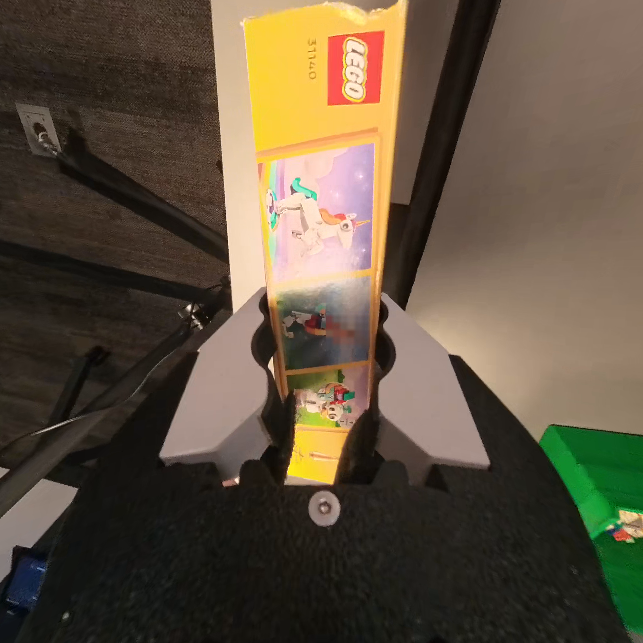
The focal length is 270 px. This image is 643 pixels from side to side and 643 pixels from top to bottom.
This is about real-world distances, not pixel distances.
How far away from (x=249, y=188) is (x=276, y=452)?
0.699 feet

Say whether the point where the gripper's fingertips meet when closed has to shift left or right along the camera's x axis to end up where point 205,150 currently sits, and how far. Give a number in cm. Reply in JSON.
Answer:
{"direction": "left", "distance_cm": 40.0}

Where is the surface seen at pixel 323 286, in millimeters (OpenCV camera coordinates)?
(1, -13, 104)

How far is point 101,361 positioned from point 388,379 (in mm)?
1912

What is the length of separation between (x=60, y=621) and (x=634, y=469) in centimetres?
40.3

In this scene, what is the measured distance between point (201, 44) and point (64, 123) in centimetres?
58.8

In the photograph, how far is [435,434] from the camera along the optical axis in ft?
0.22

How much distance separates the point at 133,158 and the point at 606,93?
125.8 cm

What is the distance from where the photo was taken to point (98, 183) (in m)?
1.04

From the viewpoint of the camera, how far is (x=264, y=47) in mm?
78

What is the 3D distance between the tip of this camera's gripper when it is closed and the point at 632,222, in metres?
0.24

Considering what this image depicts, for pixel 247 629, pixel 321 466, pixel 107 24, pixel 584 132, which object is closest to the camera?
pixel 247 629

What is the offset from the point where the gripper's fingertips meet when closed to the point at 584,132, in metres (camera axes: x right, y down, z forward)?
(0.173, -0.110, 0.026)

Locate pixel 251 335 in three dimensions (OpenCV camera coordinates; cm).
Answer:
(-2.6, 0.5, 9.9)

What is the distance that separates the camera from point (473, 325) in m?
0.26

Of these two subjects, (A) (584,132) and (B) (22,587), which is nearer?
(A) (584,132)

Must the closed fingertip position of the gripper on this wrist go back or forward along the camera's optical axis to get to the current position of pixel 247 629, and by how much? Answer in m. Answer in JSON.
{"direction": "back", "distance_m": 0.115}

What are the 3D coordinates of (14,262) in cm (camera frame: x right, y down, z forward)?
(-147.5, -28.6, 129.7)

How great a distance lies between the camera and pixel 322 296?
10.5 cm

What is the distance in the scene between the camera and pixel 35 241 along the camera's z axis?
121.9cm

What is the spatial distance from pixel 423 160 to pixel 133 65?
113.7cm

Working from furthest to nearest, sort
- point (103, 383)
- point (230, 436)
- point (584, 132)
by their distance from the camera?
1. point (103, 383)
2. point (584, 132)
3. point (230, 436)

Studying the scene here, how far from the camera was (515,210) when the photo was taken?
0.21 meters

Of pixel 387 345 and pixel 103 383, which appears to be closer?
pixel 387 345

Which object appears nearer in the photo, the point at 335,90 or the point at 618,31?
the point at 335,90

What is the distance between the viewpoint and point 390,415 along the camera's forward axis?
0.234 ft

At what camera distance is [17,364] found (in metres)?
1.71
